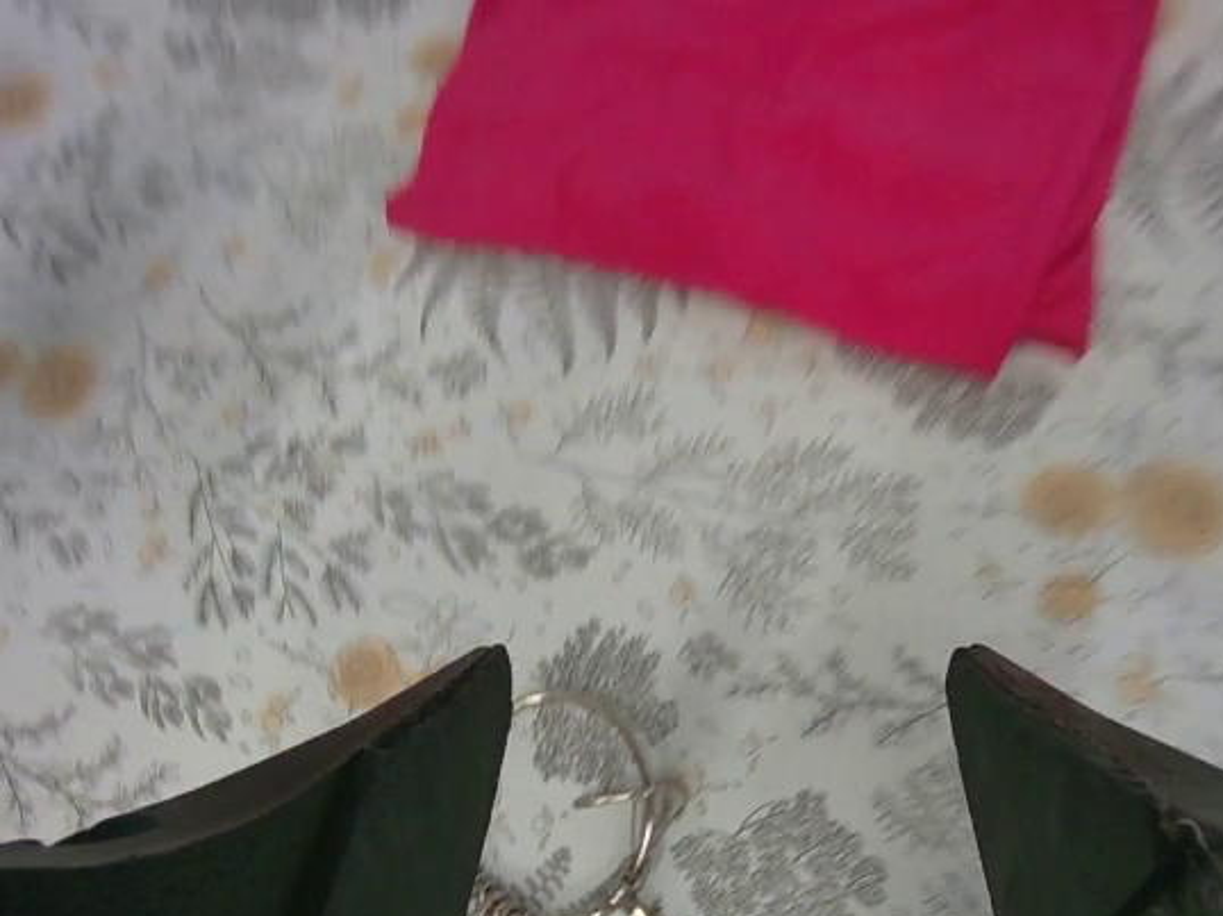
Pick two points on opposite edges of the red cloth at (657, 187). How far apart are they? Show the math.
Actual size ≈ 30.7 cm
Endpoints: (405, 187), (1108, 187)
Size in the image = 1108 - 405 = 703 px
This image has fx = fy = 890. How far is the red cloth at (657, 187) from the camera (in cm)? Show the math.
Depth = focal length * actual size / size in the image = 890 * 30.7 / 703 = 38.9 cm
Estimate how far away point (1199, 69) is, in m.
0.385
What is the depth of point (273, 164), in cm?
43.6
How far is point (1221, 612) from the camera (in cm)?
32.0
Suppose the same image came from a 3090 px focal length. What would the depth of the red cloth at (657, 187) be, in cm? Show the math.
Depth = focal length * actual size / size in the image = 3090 * 30.7 / 703 = 134.9 cm
